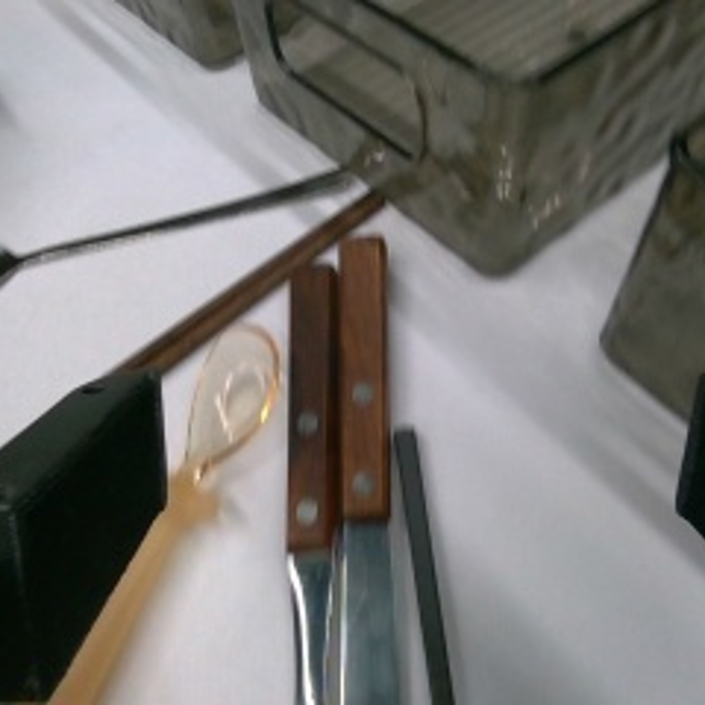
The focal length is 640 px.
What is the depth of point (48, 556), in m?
0.065
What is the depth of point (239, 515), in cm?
18.2
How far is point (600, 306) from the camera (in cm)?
20.6
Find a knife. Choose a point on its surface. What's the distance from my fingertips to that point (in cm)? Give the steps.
Where the fingertips would meet: pixel (408, 390), depth ≈ 11.2 cm
Knife: pixel (312, 286), depth ≈ 21.0 cm
Ahead = object depth − fingertip depth = 21.0 − 11.2 = 9.8 cm
Right of the fingertips ≈ -2.4 cm
Down from the fingertips ≈ -2.8 cm
Straight-line distance = √(ahead² + right² + down²) = √(9.8² + (-2.4)² + (-2.8)²) = 10.5 cm
